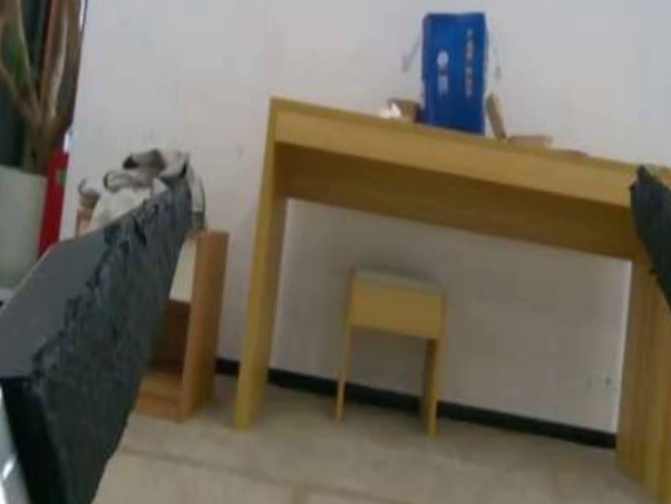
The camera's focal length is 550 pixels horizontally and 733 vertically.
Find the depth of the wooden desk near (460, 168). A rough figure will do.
Depth: 1.72m.
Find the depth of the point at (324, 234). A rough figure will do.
Depth: 2.19m.
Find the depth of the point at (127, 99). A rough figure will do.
Depth: 2.26m.
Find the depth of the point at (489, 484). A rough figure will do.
Depth: 1.61m.
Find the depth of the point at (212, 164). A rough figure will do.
Depth: 2.22m.
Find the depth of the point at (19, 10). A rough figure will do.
Depth: 2.59m.
